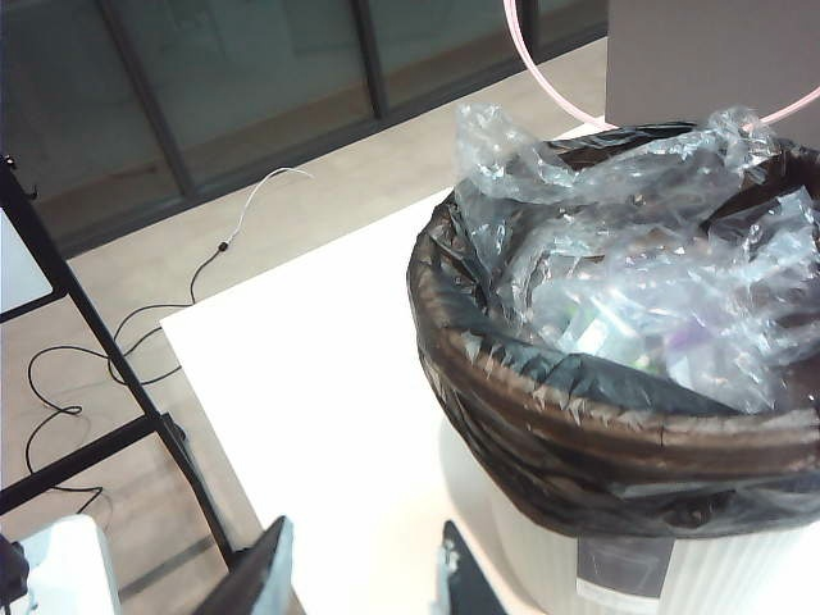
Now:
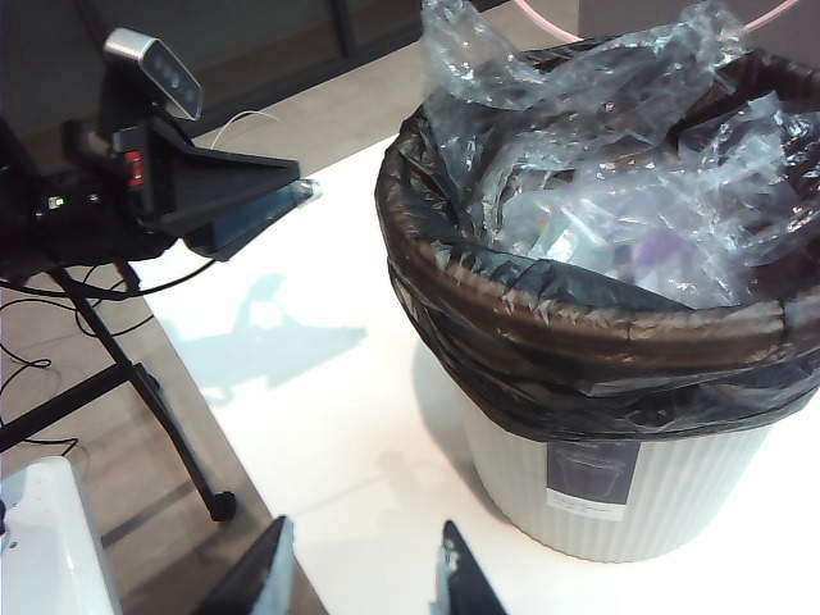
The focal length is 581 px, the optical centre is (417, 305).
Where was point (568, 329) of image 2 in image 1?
[599, 431]
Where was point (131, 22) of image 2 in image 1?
[176, 84]
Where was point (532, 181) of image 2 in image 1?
[561, 264]
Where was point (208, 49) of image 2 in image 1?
[248, 110]
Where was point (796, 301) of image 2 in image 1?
out of view
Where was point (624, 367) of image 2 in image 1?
[657, 471]
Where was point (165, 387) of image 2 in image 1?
[191, 438]
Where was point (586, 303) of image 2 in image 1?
[618, 402]
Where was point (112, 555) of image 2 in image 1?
[129, 609]
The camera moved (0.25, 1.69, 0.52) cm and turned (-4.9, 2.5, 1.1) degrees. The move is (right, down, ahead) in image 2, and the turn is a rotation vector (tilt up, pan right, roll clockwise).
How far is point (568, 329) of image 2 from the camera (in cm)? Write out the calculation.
Same point in image 1: (599, 431)
Lens distortion: small
With the camera's turn undone = (599, 431) rotated by (4.9, -2.5, -1.1) degrees = (571, 375)
Shift in y = 375 - 329 = 46 px
Pixels from centre = 375 - 305 = 70 px
Depth = (focal length * move down - pixels from centre * move ahead) / shift = (581 * 1.69 - 70 * 0.52) / 46 = (981.89 - 36.4) / 46 = 945.49 / 46 = 20.6 cm
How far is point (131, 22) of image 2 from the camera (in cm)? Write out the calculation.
Same point in image 1: (176, 84)
Lens distortion: small
With the camera's turn undone = (176, 84) rotated by (4.9, -2.5, -1.1) degrees = (131, 25)
Shift in y = 25 - 22 = 3 px, too small to triangulate
Estimated depth: about 237.2 cm
